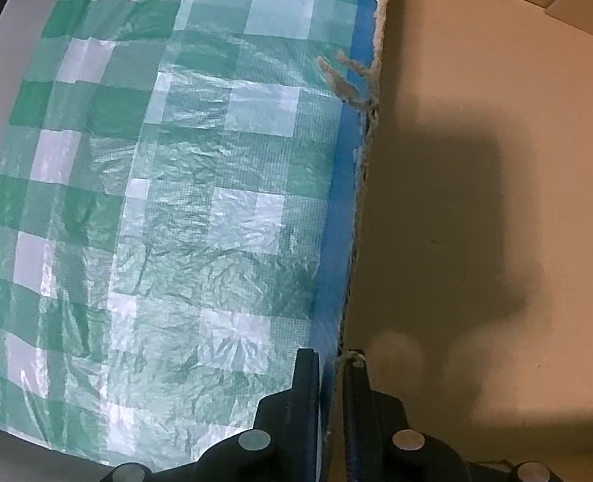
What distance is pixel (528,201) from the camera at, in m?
0.203 m
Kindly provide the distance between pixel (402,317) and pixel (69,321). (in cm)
17.9 cm
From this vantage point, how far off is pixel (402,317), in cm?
19.8 cm
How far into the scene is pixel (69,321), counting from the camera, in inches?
7.7 in
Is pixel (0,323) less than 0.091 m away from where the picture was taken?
no
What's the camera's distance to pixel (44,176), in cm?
19.9 cm
